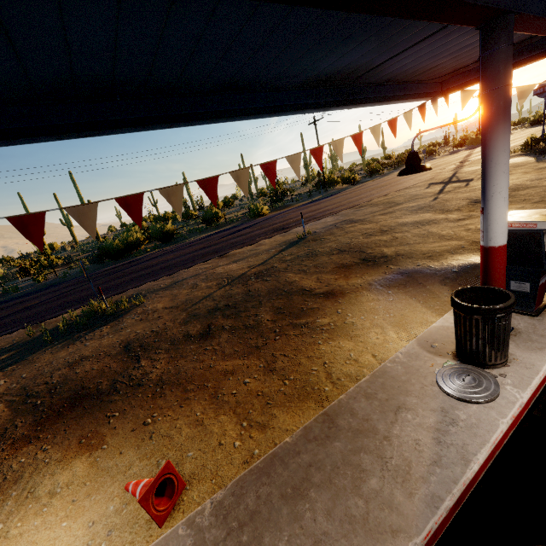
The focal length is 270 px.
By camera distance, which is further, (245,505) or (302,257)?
(302,257)

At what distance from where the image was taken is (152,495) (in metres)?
2.79

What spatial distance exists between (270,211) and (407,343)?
2336 centimetres

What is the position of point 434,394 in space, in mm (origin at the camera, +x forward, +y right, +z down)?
(3311, 1960, 1474)

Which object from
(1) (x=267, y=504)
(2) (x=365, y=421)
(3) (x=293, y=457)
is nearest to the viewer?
(1) (x=267, y=504)

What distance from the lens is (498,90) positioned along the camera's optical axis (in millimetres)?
3061

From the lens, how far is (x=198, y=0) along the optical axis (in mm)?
1894

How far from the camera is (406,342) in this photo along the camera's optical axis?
466 cm

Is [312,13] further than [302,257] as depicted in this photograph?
No

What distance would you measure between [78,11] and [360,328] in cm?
538

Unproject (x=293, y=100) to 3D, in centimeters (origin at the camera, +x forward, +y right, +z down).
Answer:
(432, 32, -273)

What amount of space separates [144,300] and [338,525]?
8.39 meters

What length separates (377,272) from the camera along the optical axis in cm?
747

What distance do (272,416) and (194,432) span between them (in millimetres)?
1110

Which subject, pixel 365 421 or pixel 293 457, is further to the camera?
pixel 365 421

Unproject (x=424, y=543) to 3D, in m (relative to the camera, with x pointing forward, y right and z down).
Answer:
(2.11, 1.17, 2.09)

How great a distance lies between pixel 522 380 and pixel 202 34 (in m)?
4.90

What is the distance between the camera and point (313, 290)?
7164 mm

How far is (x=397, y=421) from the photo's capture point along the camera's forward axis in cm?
308

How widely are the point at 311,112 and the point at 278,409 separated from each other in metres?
4.81

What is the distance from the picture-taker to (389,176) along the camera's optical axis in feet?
101

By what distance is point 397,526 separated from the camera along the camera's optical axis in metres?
2.22

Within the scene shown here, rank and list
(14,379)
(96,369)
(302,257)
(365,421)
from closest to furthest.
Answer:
(365,421)
(96,369)
(14,379)
(302,257)
